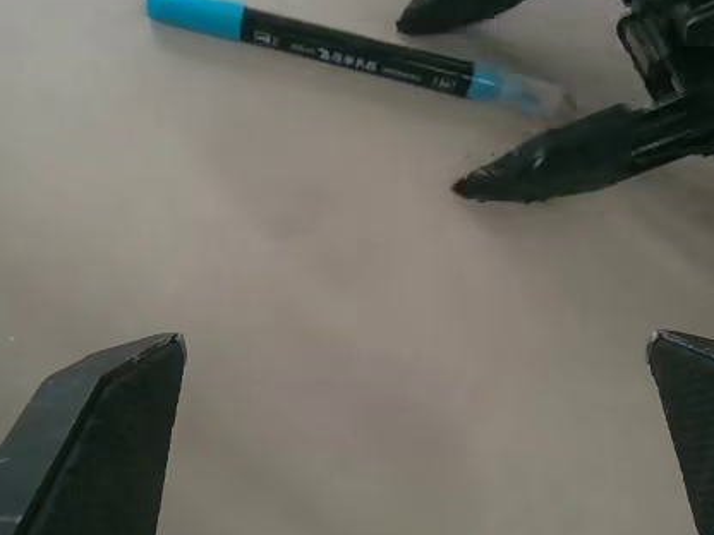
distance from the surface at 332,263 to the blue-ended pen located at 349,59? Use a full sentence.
Going straight from the surface at 332,263 to the blue-ended pen located at 349,59 covers 81 mm.
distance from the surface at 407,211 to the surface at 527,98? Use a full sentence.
Going straight from the surface at 407,211 to the surface at 527,98 covers 69 mm.
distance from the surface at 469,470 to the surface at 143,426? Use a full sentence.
Going straight from the surface at 469,470 to the surface at 143,426 covers 103 mm.
